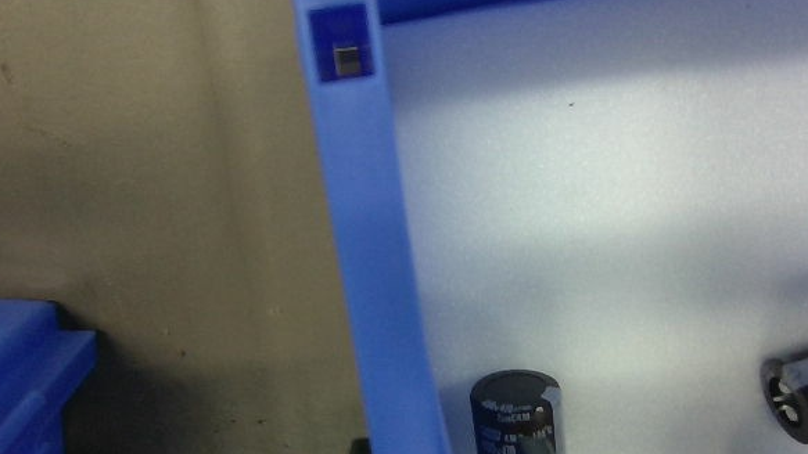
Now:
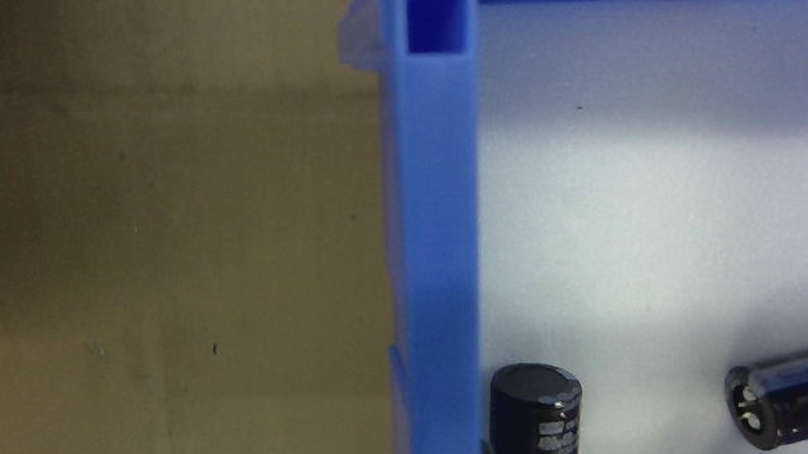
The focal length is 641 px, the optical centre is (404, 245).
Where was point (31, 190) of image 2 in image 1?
out of view
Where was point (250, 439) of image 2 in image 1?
out of view
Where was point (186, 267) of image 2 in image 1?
out of view
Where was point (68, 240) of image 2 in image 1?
out of view
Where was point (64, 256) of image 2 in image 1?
out of view
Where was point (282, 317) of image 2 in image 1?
out of view
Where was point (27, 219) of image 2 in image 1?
out of view
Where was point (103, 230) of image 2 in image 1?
out of view
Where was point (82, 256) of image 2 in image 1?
out of view
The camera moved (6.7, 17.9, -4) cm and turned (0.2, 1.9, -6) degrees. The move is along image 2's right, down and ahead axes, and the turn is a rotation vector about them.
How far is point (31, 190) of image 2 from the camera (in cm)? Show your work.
Match in image 1: out of view, so can't triangulate
Depth by eye ~ 31.2 cm
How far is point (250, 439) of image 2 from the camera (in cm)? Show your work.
Match in image 1: out of view, so can't triangulate
Depth by eye ~ 35.7 cm
